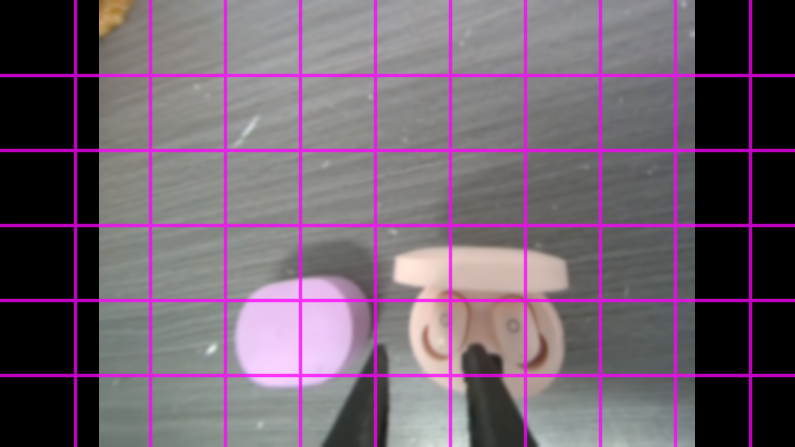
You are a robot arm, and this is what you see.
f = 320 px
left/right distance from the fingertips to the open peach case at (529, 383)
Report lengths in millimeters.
Right by 38 mm
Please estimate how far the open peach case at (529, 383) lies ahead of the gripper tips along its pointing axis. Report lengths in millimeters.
Around 10 mm
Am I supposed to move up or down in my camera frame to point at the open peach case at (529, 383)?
Down
